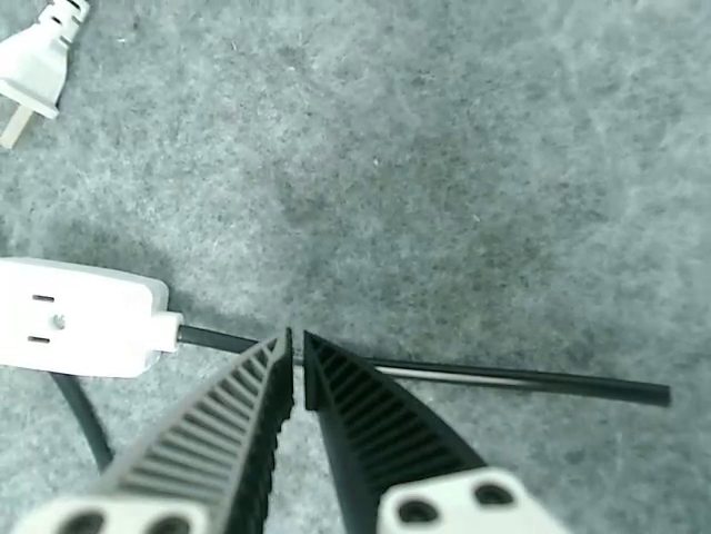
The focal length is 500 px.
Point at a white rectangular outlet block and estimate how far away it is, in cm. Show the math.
Pixel: (73, 317)
Edge pixels: (80, 375), (94, 267)
Span in pixels = sqrt((94 - 80)^2 + (375 - 267)^2) = 109 px
True span: about 3.1 cm
Depth = focal length * true span / span in pixels = 500 * 3.1 / 109 = 14.2 cm
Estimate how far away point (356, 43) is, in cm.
14.3
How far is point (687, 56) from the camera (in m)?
0.125
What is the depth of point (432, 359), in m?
0.141
